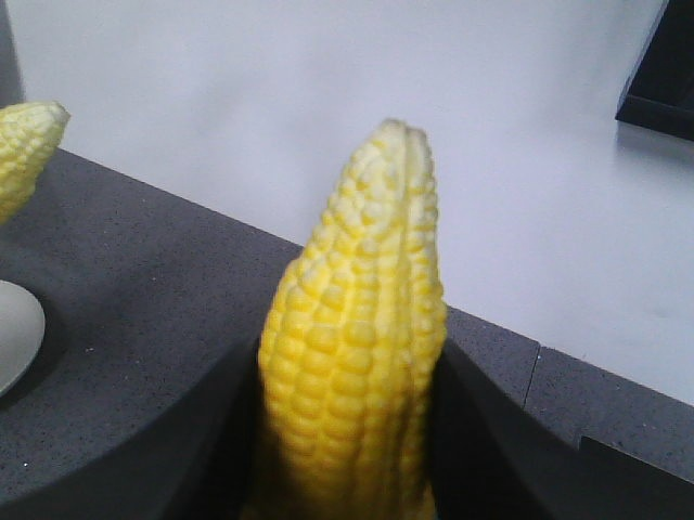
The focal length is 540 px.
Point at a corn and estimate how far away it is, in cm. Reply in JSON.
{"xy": [352, 338], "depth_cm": 9.1}
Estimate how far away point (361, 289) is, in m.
0.093
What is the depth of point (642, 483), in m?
0.518
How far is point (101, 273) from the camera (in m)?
0.675
